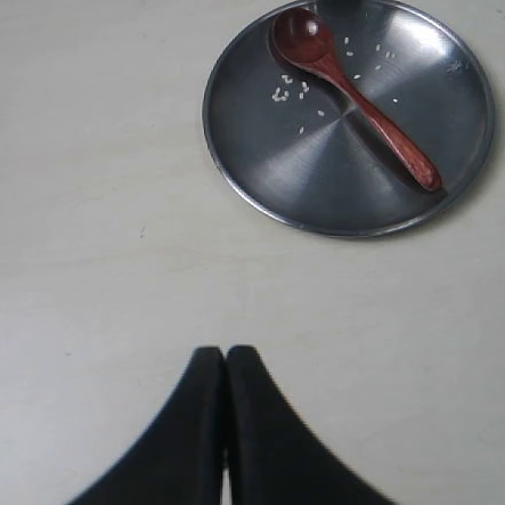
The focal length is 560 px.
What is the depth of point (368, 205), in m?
0.382
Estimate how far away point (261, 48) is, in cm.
43.3
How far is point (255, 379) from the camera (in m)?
0.099
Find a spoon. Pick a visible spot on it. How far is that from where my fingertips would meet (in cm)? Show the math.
Where the fingertips would meet: pixel (225, 389), depth: about 12.0 cm
Spoon: pixel (302, 38), depth: about 43.1 cm
Forward = object depth - fingertip depth = 43.1 - 12.0 = 31.1 cm
Right of the fingertips: about 6.3 cm
Down from the fingertips: about -18.6 cm
Total distance = sqrt(forward^2 + right^2 + down^2) = sqrt(31.1^2 + 6.3^2 + (-18.6)^2) = 36.8 cm
